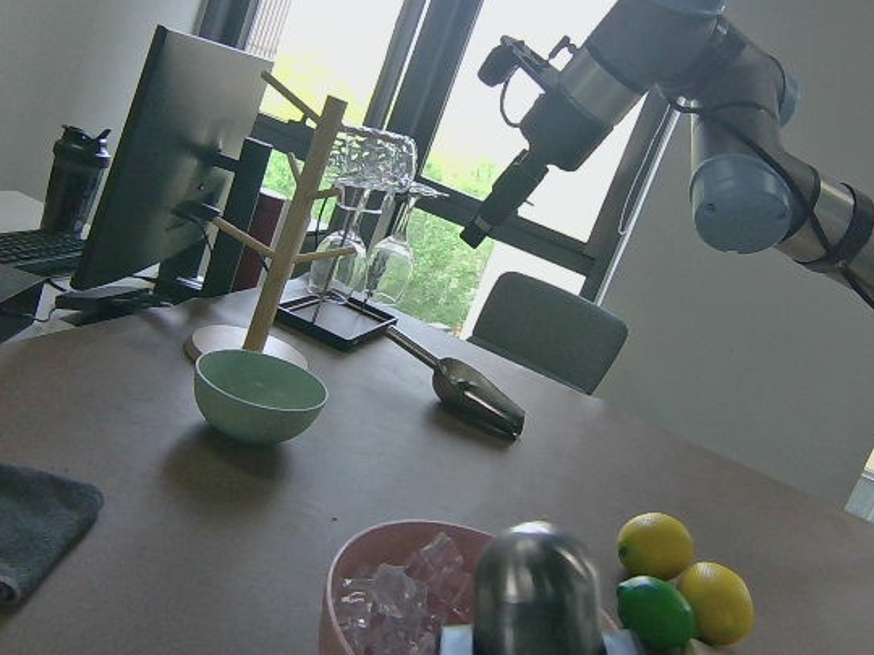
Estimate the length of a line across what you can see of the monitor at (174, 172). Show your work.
Physical size ≈ 32.0 cm
Edges: (141, 271), (218, 44)
Size in the image = √((218 − 141)² + (271 − 44)²) = 240 px
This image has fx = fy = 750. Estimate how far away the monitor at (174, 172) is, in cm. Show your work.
Depth = focal length × physical size / size in the image = 750 × 32.0 / 240 = 100.0 cm
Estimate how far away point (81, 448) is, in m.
0.63
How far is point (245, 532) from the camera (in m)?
0.61
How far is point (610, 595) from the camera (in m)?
0.72
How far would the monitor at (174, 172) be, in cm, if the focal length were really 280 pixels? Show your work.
Depth = focal length × physical size / size in the image = 280 × 32.0 / 240 = 37.3 cm
